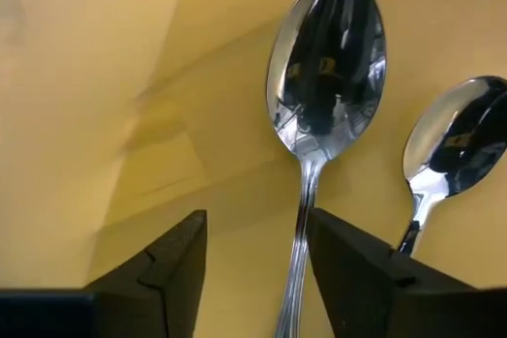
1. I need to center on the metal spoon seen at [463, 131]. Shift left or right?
right
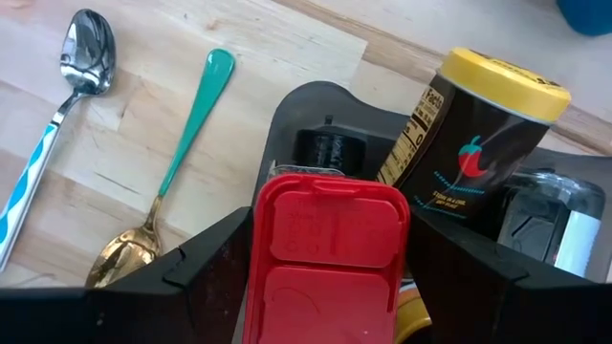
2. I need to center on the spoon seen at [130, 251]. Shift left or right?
left
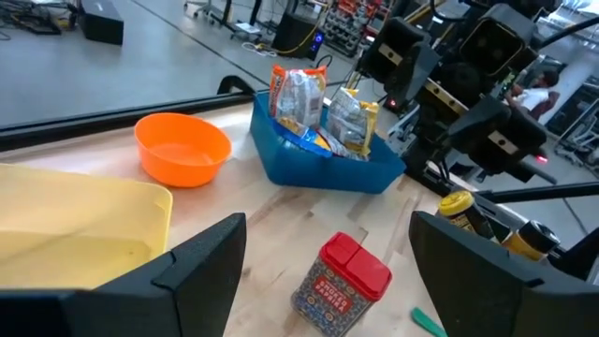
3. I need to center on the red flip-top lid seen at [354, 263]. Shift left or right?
right
